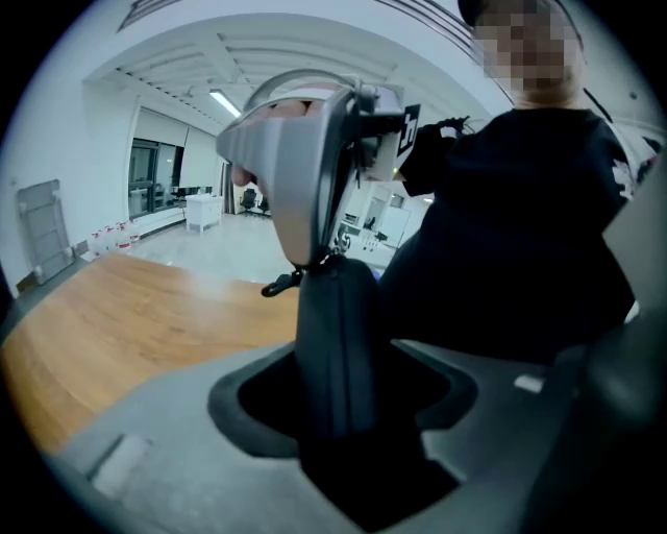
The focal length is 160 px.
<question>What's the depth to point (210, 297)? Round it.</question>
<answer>0.39 m.</answer>
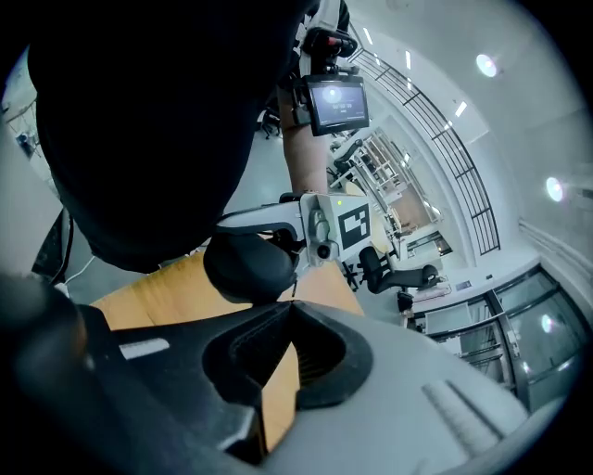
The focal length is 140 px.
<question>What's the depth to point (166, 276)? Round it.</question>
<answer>0.29 m.</answer>
